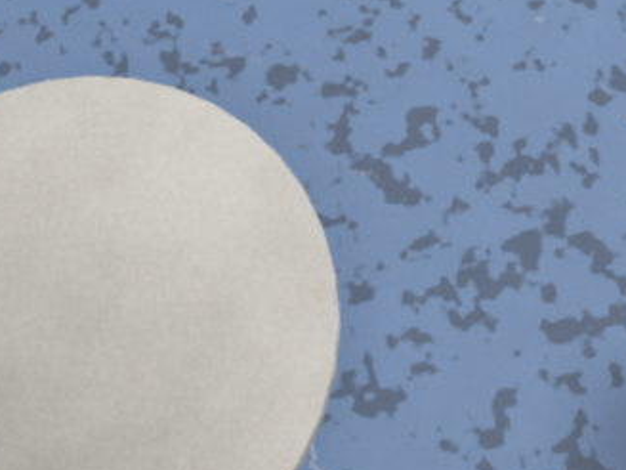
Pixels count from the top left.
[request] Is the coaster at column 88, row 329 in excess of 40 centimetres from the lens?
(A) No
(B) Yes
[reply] (A)
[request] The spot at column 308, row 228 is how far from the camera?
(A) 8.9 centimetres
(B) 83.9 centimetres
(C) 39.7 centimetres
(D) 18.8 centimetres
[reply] (D)
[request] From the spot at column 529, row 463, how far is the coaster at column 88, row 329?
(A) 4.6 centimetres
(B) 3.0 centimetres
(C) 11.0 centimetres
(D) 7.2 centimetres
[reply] (D)
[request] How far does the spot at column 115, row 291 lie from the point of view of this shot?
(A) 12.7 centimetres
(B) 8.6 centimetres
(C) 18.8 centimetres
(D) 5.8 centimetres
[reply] (C)
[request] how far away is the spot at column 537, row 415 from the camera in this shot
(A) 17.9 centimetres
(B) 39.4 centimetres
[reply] (A)
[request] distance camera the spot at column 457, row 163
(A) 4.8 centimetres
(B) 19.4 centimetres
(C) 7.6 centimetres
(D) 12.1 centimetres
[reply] (B)
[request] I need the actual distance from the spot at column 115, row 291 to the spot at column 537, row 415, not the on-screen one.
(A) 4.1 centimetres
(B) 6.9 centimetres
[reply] (B)
